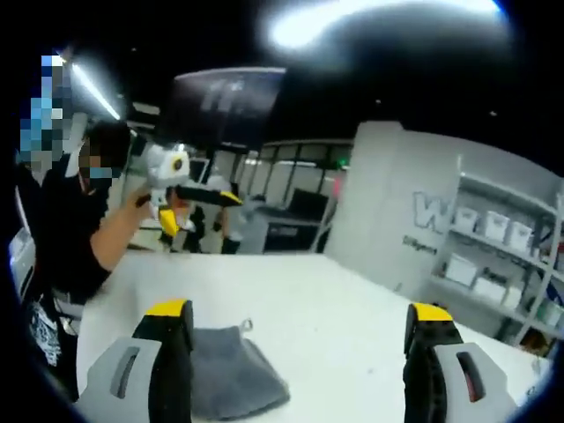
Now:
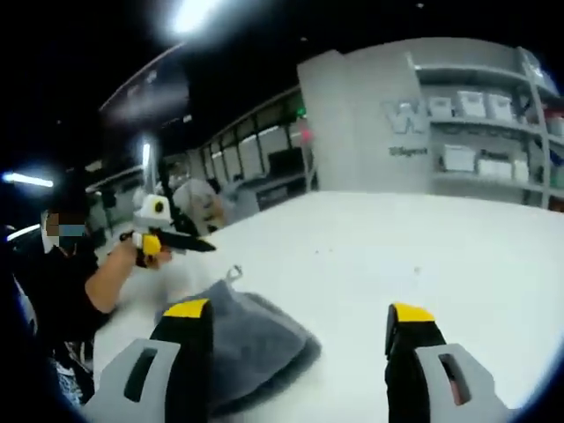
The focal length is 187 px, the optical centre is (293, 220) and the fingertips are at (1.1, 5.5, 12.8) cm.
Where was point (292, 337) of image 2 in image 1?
[272, 385]
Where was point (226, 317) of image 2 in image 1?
[231, 355]
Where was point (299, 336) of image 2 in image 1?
[277, 387]
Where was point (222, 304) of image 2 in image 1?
[231, 344]
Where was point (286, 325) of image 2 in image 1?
[271, 375]
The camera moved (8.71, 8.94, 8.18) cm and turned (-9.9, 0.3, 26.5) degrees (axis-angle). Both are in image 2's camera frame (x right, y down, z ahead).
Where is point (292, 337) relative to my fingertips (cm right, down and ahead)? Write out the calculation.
Same point in image 1: (272, 385)
Lens distortion: too large to triangulate
Depth by eye ~ 15.5 cm
Right of the camera ~ -0.1 cm
Down from the camera ~ 11.2 cm
From the fingertips = (right, down, depth) - fingertips = (-0.1, 11.2, 15.5) - (1.1, 5.5, 12.8) = (-1.2, 5.7, 2.7) cm
Between the fingers? no
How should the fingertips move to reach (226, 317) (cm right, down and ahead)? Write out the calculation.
Same point in image 1: (231, 355)
Lens distortion: too large to triangulate
Depth by eye ~ 20.0 cm
Right of the camera ~ -8.4 cm
Down from the camera ~ 12.2 cm
From the fingertips = (right, down, depth) - fingertips = (-8.4, 12.2, 20.0) - (1.1, 5.5, 12.8) = (-9.5, 6.7, 7.2) cm
Between the fingers? no
